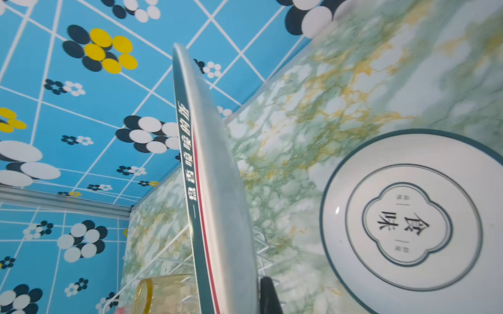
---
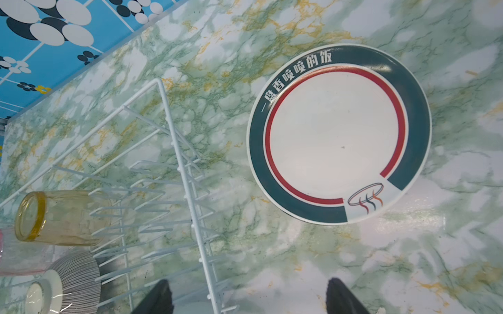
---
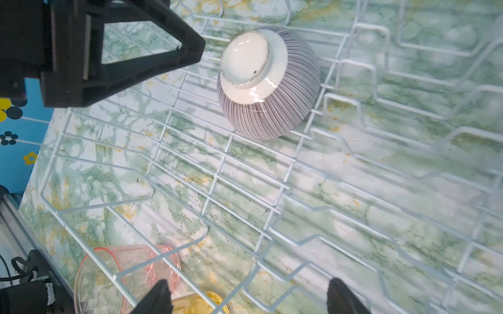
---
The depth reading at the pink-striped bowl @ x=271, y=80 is 20.2 cm.
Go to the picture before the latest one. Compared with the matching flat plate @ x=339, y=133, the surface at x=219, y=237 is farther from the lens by 5.2 cm.
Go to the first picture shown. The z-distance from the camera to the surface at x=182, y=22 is 40.4 cm.
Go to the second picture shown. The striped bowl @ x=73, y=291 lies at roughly 32.0 cm from the camera.
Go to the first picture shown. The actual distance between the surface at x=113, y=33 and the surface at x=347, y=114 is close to 41.2 cm.
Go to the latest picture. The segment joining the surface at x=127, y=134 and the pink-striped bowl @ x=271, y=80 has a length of 30.1 cm.
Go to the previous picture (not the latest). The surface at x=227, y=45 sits 35.9 cm from the camera.
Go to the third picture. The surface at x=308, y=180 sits 25.0 cm from the camera.
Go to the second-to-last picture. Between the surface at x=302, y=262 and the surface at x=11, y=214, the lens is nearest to the surface at x=302, y=262.
